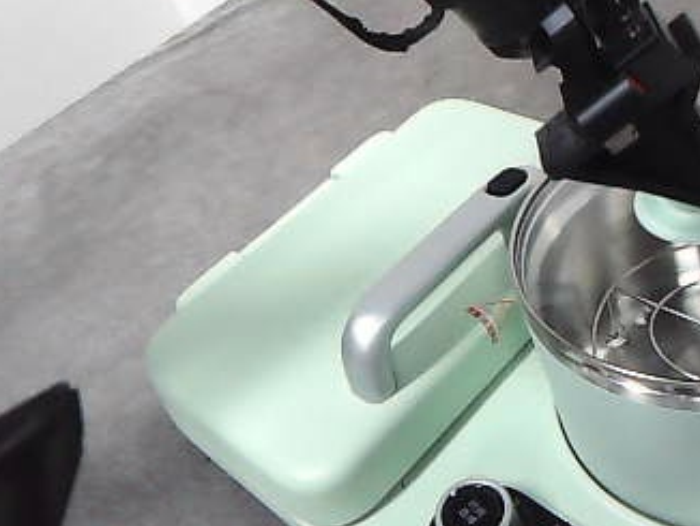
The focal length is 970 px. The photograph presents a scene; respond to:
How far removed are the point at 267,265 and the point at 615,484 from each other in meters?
0.226

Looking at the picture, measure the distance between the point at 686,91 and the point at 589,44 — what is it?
3.9cm

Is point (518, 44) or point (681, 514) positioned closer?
point (518, 44)

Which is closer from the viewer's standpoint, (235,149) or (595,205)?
(595,205)

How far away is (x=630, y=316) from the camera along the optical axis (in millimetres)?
393

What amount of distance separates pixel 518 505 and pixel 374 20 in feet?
1.967

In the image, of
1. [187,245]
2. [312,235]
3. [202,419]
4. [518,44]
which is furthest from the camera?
[187,245]

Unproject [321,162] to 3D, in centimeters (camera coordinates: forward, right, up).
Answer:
(76.2, -2.3, 8.0)

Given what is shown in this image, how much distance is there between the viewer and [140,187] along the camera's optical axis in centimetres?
81.8

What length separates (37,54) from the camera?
1.527 m

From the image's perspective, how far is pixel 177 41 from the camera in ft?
3.307

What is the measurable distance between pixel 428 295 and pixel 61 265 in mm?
419

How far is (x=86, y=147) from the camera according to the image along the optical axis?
35.35 inches

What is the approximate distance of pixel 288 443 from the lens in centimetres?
44.6

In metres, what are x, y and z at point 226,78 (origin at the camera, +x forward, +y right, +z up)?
(0.916, -0.117, 0.175)

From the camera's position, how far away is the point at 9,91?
1.525 metres

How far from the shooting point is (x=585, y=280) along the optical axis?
41.0 centimetres

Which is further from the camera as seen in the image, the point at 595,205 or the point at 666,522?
the point at 595,205

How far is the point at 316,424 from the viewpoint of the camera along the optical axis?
0.447 meters

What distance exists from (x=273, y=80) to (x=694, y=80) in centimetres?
60.9

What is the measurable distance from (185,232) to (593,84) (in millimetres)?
480

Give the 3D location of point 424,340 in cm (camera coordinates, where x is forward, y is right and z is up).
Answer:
(44.8, 3.4, -3.5)

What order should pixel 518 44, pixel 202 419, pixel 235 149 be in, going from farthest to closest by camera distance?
1. pixel 235 149
2. pixel 202 419
3. pixel 518 44
